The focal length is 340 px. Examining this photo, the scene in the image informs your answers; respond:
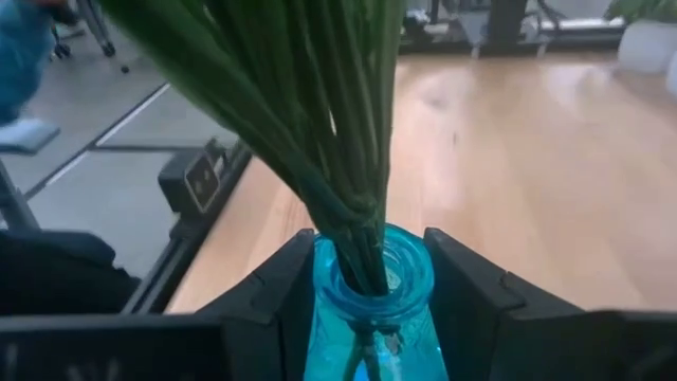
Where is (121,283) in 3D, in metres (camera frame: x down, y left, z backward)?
(0.168, 0.383, -0.600)

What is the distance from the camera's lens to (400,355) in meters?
0.089

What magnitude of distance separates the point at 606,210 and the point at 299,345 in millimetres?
323

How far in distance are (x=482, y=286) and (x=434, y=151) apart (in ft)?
1.069

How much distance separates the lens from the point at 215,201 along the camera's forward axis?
324 mm

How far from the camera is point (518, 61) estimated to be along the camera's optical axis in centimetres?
56.1

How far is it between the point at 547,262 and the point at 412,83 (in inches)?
13.82

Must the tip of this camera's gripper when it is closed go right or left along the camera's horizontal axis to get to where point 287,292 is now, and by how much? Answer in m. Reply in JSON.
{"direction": "left", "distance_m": 0.020}

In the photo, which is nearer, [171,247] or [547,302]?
[547,302]

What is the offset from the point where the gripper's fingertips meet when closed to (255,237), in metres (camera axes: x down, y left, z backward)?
(0.025, 0.082, -0.189)

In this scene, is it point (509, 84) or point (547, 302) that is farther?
point (509, 84)

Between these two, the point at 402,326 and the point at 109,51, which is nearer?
the point at 402,326

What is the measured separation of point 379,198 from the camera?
0.079 meters

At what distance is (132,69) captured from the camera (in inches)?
120.87

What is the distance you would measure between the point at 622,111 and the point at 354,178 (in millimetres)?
496

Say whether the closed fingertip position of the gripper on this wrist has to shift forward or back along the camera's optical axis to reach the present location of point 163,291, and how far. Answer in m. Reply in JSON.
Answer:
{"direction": "forward", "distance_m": 0.149}

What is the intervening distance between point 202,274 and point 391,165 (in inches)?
8.32

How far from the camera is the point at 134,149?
6.560 ft

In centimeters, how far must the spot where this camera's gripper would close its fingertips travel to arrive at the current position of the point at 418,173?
25.6

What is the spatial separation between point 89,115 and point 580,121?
113.45 inches

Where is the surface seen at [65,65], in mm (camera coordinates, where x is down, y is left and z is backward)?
(-1190, 2649, -3288)

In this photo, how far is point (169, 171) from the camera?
0.936 feet

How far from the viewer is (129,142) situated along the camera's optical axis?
2068 mm

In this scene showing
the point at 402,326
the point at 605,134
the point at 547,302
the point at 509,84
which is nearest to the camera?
the point at 547,302

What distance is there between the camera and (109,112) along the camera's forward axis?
95.04 inches

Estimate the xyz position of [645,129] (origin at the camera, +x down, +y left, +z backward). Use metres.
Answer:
(-0.066, -0.348, -0.383)

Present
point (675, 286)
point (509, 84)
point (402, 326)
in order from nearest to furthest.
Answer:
1. point (402, 326)
2. point (675, 286)
3. point (509, 84)
